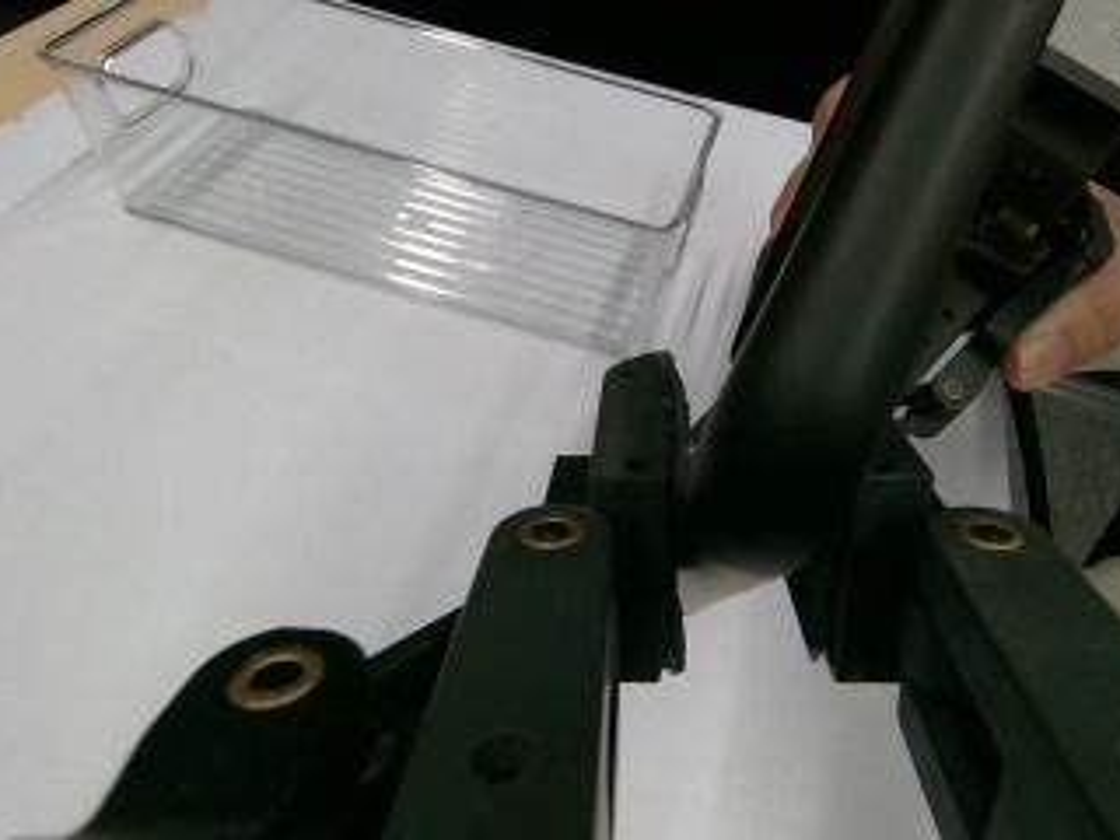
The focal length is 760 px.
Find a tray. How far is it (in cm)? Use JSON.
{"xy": [236, 78], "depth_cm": 38.7}
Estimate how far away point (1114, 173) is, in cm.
17.4
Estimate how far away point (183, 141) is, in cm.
36.8
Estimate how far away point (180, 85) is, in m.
0.36
